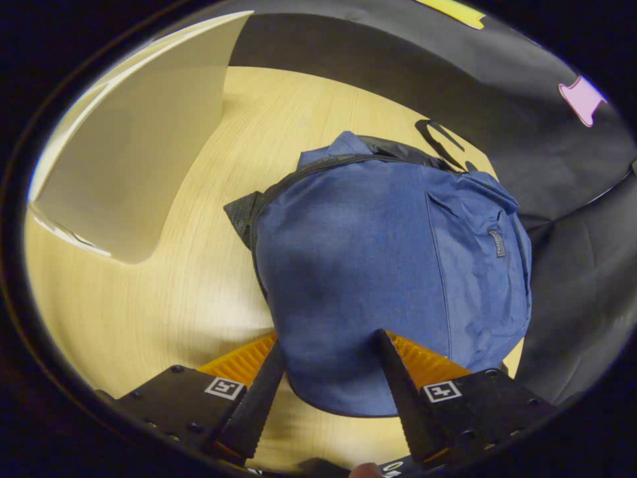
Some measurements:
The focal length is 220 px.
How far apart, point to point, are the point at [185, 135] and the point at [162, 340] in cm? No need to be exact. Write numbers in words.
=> twenty-two centimetres
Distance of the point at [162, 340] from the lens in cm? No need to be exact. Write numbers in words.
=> fourteen centimetres
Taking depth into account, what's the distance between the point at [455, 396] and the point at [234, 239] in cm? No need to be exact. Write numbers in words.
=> twenty-one centimetres
